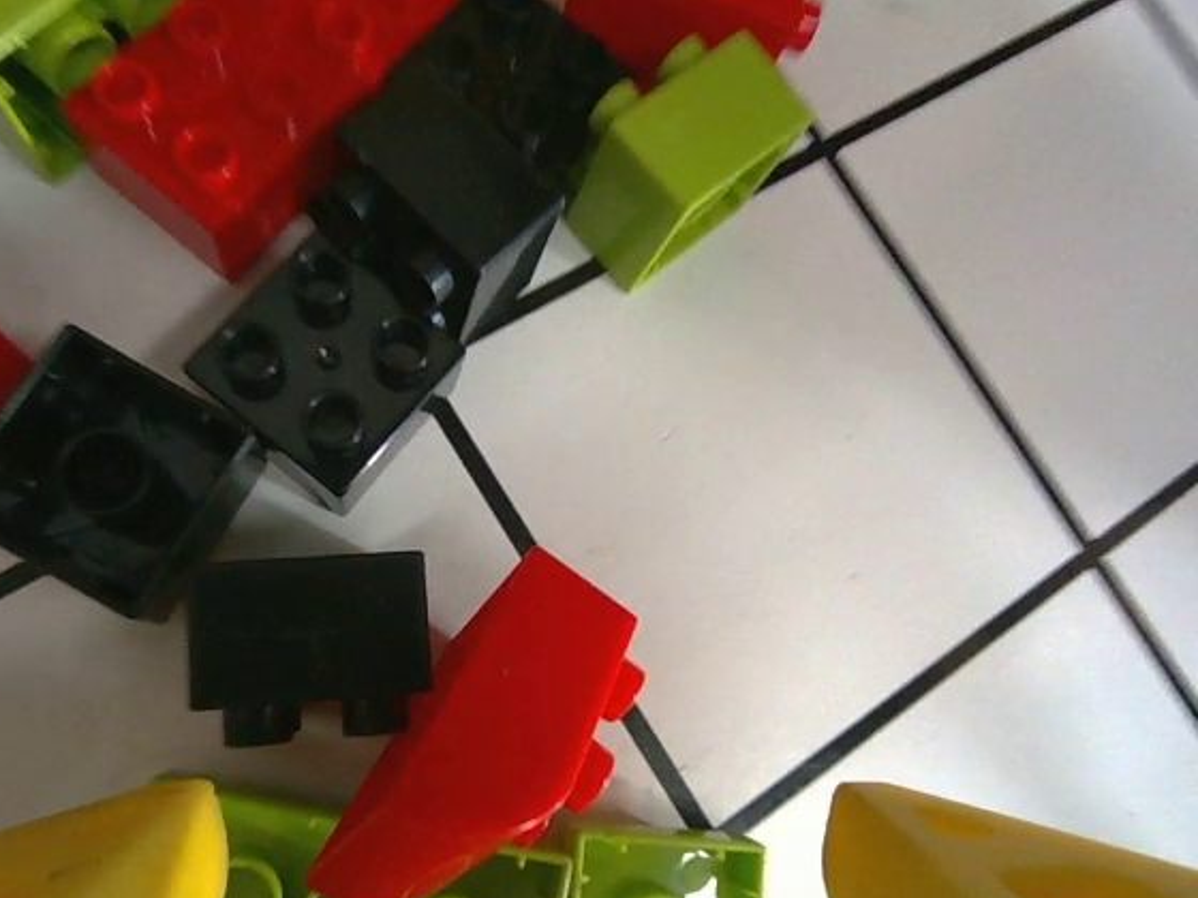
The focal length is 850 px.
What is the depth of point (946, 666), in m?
0.16
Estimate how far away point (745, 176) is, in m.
0.15
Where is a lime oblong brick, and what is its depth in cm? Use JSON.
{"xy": [687, 148], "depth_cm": 13.4}
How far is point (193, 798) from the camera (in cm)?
8.8
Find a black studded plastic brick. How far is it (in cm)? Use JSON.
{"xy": [108, 477], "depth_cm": 12.0}
